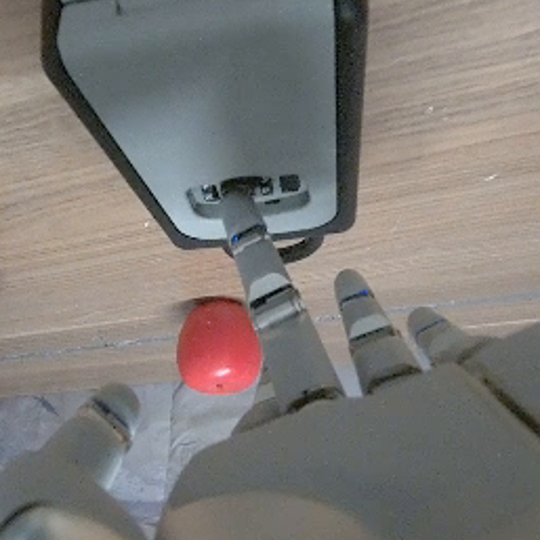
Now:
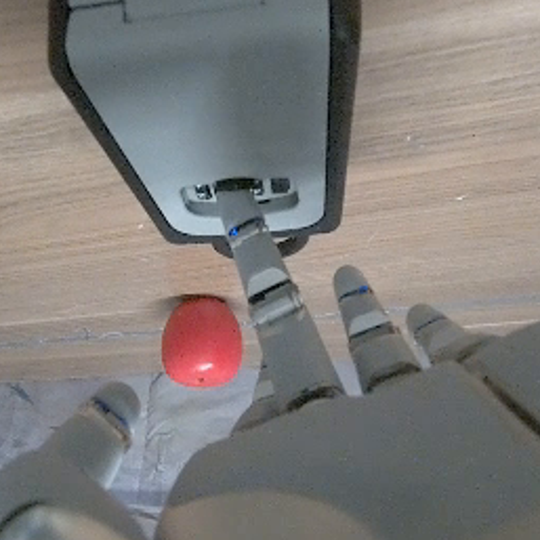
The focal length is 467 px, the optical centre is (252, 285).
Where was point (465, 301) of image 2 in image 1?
[501, 295]
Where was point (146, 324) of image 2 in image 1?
[161, 330]
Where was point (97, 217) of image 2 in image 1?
[100, 216]
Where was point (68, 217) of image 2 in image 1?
[70, 217]
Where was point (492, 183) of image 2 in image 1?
[527, 159]
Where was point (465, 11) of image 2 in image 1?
out of view
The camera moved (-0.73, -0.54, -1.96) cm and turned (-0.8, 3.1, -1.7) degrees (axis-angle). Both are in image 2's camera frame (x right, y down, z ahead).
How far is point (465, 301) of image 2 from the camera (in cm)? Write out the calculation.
In image 1: (501, 295)
Lens distortion: small
Corrected for the turn = (501, 295) rotated by (0.8, -3.1, 1.7) degrees = (469, 295)
Shift in y = 295 - 301 = -6 px, too small to triangulate
Estimated depth ≈ 46.6 cm
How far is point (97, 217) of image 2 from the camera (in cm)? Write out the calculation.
In image 1: (100, 216)
Lens distortion: small
Corrected for the turn = (100, 216) rotated by (0.8, -3.1, 1.7) degrees = (73, 203)
Shift in x = 73 - 97 = -24 px
Pixels from centre = 73 - 252 = -179 px
Depth = (focal length * move right - pixels from centre * move ahead) / shift = (467 * (-0.73) - (-179) * (-1.96)) / (-24) = (-340.91 - 350.84) / (-24) = -691.75 / (-24) = 28.8 cm
